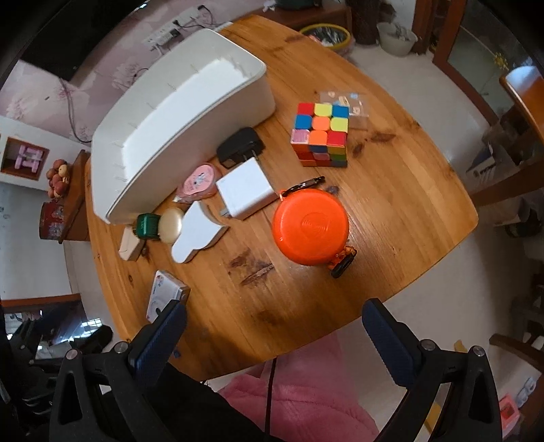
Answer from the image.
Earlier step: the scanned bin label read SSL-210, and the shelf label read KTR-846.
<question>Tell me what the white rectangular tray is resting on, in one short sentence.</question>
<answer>The white tray is resting on the wooden table.</answer>
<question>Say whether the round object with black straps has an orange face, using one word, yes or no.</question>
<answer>Yes</answer>
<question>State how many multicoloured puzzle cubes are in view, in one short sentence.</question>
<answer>There is one multicoloured puzzle cube.</answer>
<question>Say how much deeper the large empty white bin at [177, 112] sits than the colour cube at [321, 134]. In mm, please. Roughly is fine.</question>
<answer>around 120 mm</answer>
<question>Is the white charger at [247, 192] nearer the camera than the pink garment at [299, 391], or is it the reverse?</question>
<answer>the white charger</answer>
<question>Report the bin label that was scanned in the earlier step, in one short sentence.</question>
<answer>The scanned bin label was SSL-210.</answer>
<question>What's the distance from my viewpoint to the orange round case at [311, 226] (mm)? Roughly is fine.</question>
<answer>around 192 mm</answer>
